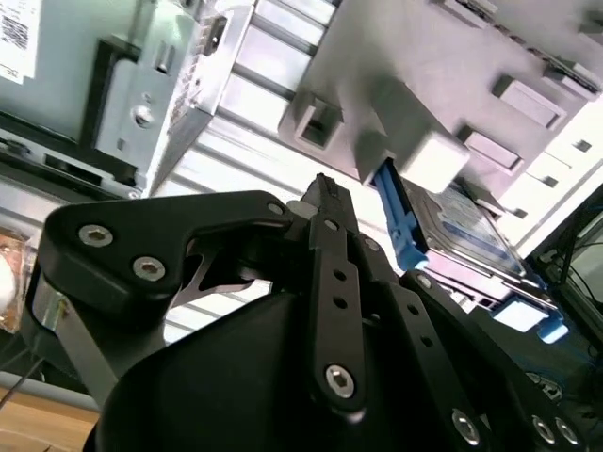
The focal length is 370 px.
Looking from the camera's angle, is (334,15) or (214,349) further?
(334,15)

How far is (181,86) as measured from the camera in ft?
0.504

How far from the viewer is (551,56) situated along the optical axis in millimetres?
268

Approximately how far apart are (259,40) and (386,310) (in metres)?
0.265

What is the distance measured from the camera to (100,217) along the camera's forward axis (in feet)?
0.265

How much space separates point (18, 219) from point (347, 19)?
38.1 cm

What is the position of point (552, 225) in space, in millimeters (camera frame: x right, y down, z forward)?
(258, 2, 377)

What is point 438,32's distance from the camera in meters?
0.282

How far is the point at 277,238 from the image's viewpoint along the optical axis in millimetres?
113

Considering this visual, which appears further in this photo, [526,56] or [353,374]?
[526,56]

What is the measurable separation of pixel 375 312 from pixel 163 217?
6.0cm

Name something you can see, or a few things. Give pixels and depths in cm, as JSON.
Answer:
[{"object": "disk", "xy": [464, 230], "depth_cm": 25.2}]

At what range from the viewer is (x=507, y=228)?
1.253 ft

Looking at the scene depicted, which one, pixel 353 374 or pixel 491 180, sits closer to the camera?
pixel 353 374

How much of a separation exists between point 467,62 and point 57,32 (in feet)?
0.905

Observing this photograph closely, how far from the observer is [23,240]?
397mm

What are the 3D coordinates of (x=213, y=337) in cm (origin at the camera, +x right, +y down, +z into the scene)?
(-1.6, 2.1, 6.9)

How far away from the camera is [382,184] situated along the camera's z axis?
0.956 feet
